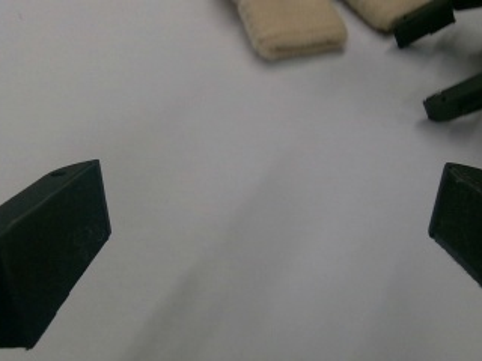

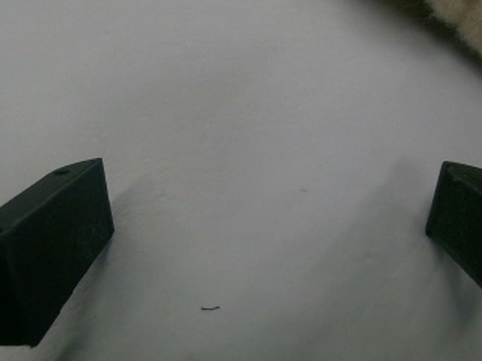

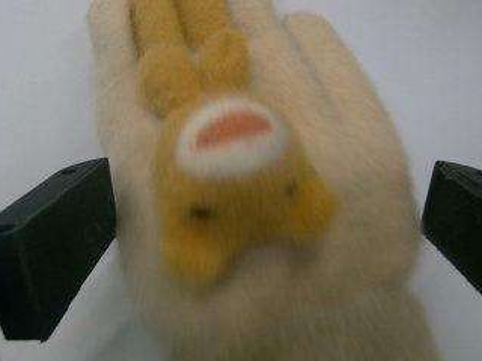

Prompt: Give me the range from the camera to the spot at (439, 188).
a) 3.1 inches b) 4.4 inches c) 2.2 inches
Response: a)

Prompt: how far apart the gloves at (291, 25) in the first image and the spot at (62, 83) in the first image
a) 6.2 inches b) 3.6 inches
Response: a)

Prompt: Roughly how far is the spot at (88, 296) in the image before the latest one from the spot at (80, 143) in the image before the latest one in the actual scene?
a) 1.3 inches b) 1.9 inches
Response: b)

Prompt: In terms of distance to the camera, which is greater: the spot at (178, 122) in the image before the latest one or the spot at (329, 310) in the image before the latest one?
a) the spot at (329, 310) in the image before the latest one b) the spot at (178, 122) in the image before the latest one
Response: b)

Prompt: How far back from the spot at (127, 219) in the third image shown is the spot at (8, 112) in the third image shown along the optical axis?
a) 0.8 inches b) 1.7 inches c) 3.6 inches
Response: b)

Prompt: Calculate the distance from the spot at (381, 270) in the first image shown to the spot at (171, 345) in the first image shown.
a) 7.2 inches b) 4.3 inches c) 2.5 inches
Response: b)

